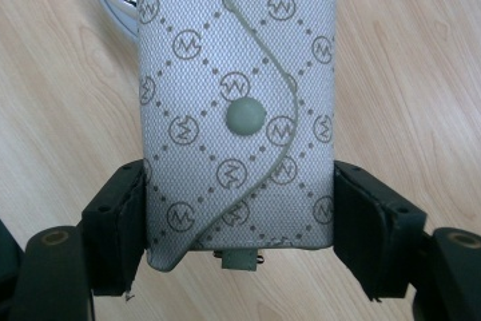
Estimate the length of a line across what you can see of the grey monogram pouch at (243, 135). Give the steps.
True size ≈ 5.4 cm
Endpoints: (143, 135), (332, 135)
Apparent size = 332 - 143 = 189 px
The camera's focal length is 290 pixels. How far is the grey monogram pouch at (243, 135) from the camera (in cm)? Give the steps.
Depth = focal length × true size / apparent size = 290 × 5.4 / 189 = 8.3 cm
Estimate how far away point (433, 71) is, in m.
0.271
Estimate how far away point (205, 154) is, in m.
0.081
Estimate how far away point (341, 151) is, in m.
0.261
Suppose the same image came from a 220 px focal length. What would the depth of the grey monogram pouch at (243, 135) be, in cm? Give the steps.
Depth = focal length × true size / apparent size = 220 × 5.4 / 189 = 6.3 cm
